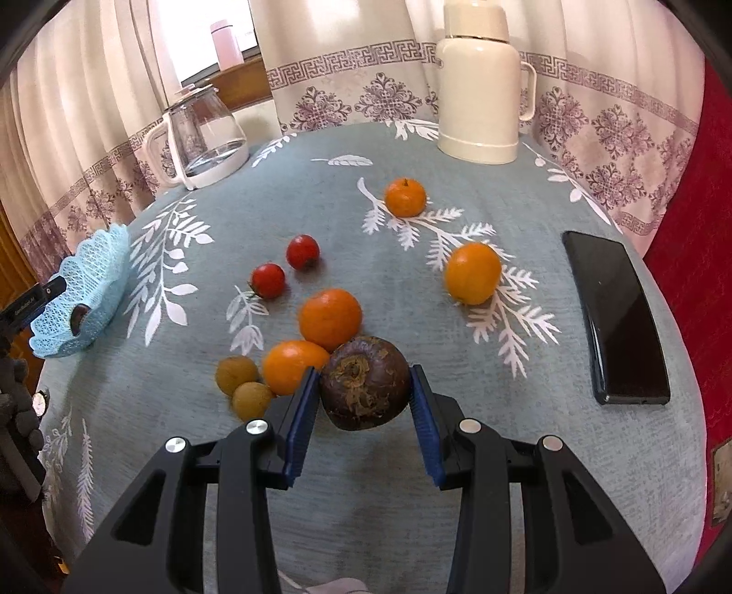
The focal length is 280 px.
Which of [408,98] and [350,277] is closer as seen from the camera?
[350,277]

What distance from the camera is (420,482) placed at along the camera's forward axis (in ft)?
0.38

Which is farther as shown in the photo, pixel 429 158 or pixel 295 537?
pixel 429 158

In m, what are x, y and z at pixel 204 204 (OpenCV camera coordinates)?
(-0.249, -0.152, 0.369)

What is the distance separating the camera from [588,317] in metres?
0.15

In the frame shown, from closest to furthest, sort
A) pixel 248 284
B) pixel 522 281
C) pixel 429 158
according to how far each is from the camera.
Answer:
1. pixel 522 281
2. pixel 248 284
3. pixel 429 158

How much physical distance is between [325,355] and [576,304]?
181 millimetres

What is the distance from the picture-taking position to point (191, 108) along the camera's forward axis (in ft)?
1.12

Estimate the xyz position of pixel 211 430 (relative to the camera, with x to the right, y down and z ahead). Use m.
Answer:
(-0.096, 0.081, 0.144)

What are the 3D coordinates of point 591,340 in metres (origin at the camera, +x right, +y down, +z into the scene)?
(0.153, 0.026, 0.143)

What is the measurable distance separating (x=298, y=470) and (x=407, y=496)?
0.236 feet

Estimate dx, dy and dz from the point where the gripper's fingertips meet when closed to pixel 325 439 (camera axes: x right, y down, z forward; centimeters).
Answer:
(-2.2, 3.8, 0.7)

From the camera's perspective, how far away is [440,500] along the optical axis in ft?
0.35

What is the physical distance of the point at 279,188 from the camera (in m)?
0.34

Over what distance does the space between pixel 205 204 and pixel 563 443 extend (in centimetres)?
47.1

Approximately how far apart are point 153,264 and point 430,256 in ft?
1.09

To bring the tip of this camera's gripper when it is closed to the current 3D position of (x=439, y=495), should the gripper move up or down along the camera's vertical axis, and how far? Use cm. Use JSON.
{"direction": "down", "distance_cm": 5.7}

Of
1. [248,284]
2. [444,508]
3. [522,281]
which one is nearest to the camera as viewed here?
[444,508]

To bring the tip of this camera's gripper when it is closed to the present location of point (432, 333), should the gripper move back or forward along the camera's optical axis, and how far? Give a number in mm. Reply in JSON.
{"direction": "forward", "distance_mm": 44}

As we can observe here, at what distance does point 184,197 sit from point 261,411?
46.8 centimetres

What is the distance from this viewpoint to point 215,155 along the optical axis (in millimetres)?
444

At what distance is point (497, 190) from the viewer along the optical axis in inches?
10.75

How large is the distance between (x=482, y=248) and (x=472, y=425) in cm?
12.8

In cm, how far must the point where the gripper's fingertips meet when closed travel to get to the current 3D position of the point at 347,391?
2.6

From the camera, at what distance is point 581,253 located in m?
0.19

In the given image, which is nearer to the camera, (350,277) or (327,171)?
(350,277)

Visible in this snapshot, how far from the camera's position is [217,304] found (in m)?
0.22
